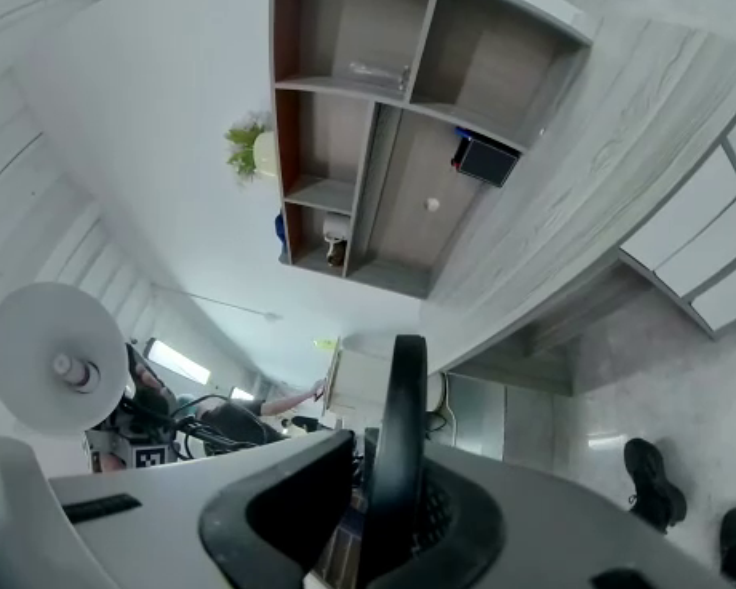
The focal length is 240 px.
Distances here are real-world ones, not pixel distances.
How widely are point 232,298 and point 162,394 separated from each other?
1.664 metres

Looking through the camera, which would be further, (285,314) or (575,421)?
(285,314)

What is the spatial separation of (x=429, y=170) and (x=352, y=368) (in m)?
1.260

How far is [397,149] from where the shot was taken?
0.628 metres

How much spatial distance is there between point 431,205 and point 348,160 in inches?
11.63

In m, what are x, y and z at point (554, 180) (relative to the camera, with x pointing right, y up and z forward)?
(0.313, 0.200, 0.336)

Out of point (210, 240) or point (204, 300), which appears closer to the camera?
point (210, 240)

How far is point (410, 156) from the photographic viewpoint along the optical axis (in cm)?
63.7

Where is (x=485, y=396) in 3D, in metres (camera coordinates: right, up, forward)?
(0.545, -0.458, 0.989)

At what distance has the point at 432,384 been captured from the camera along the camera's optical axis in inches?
53.76

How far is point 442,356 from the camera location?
2.133 ft

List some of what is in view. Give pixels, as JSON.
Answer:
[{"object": "lamp", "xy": [55, 362]}]

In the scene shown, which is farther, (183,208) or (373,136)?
(183,208)

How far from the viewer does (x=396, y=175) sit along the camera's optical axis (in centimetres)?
69.8

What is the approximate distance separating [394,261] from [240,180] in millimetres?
641

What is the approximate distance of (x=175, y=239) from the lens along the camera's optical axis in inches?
48.82

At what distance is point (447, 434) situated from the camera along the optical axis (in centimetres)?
118.6

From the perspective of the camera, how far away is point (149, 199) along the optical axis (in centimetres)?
96.8
